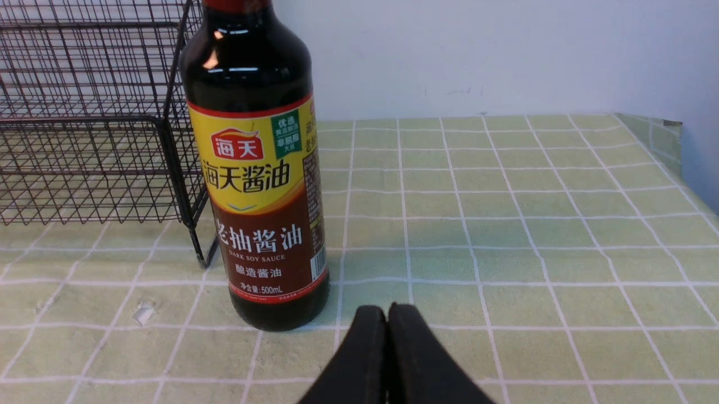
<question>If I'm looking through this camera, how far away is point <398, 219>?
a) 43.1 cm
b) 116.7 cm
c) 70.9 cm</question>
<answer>a</answer>
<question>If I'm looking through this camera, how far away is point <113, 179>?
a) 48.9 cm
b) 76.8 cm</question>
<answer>a</answer>
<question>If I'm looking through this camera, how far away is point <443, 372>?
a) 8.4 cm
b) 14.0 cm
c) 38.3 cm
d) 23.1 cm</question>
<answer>a</answer>
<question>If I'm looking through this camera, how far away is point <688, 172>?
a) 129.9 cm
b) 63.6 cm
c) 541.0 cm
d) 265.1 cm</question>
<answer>b</answer>
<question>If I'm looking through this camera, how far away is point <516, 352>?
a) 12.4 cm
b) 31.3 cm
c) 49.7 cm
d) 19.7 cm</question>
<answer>b</answer>
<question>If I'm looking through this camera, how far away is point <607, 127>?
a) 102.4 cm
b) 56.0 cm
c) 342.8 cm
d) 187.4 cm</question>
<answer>b</answer>
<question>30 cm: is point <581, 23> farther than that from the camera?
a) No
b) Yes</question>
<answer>b</answer>
